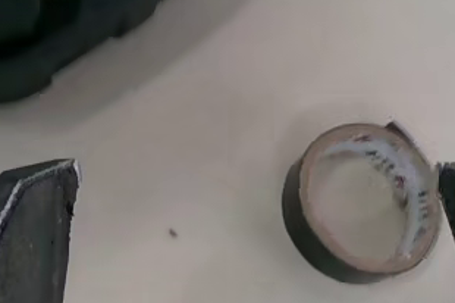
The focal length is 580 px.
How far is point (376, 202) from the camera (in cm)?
20.5
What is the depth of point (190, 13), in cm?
22.3
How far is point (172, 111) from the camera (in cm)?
20.6
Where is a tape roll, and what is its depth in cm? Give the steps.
Location: (382, 146)
Edges: (351, 124), (369, 281)
Size in the image = sqrt((369 - 351)^2 + (281 - 124)^2) = 158 px
Real size ≈ 5.4 cm
Distance = focal length * real size / size in the image = 580 * 5.4 / 158 = 19.8 cm
